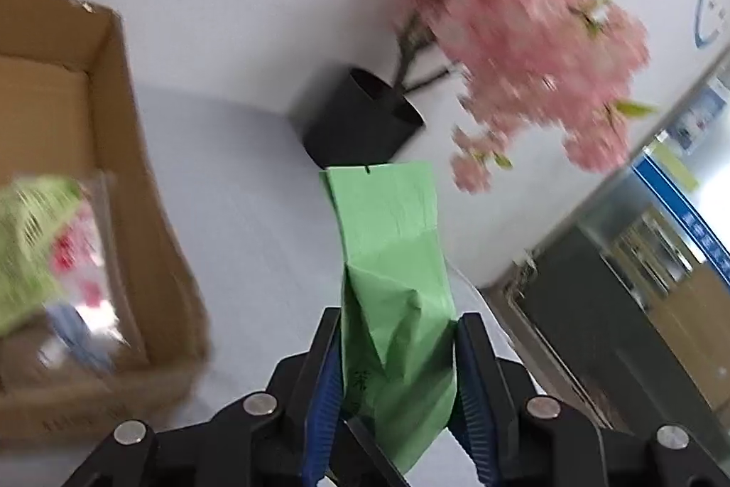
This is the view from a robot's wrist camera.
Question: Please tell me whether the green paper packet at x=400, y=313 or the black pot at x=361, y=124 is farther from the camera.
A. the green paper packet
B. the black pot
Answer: B

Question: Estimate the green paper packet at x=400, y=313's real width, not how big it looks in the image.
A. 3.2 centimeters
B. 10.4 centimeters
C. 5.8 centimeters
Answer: A

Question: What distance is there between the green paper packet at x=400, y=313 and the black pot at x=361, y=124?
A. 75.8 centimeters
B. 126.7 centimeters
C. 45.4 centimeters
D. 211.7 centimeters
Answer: C

